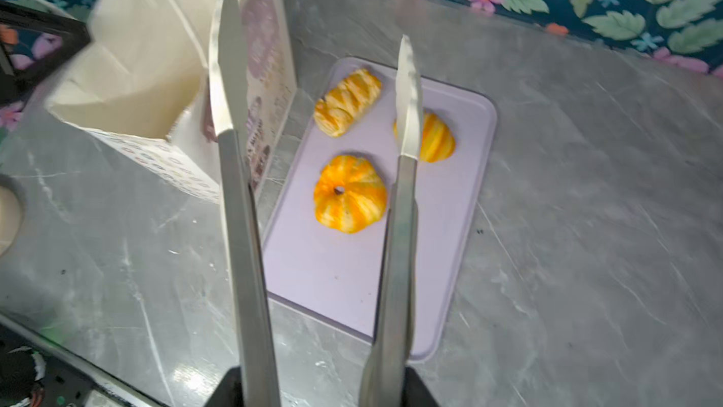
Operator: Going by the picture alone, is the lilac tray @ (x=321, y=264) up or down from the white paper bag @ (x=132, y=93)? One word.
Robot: down
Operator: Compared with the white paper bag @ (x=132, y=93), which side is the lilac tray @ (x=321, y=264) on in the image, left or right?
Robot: right
